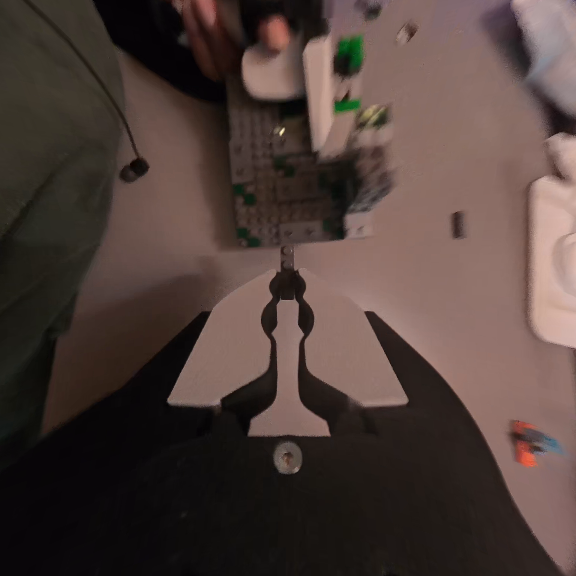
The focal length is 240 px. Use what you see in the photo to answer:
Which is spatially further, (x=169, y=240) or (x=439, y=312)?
(x=439, y=312)

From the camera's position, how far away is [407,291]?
0.263 metres

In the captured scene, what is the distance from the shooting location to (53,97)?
0.134 metres

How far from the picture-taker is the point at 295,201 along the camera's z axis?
17.9cm

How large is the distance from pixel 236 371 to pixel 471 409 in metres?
0.312

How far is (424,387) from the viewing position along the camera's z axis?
0.068m

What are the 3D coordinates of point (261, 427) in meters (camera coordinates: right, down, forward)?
(-0.023, 0.120, 0.208)

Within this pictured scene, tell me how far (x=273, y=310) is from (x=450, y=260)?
0.890ft

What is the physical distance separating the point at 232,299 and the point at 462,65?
0.456 m

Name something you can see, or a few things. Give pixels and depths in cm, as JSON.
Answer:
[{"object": "small grey lego plate", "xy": [287, 258], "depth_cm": 13.9}]

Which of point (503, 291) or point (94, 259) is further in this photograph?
point (503, 291)

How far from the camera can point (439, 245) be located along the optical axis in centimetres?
28.1

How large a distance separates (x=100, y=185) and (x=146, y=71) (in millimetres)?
137

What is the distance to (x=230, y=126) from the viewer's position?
178mm

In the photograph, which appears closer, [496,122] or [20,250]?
[20,250]

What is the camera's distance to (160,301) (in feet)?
0.654

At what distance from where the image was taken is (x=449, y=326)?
0.272 meters

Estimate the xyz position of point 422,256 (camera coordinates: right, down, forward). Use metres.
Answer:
(0.152, -0.036, 0.273)
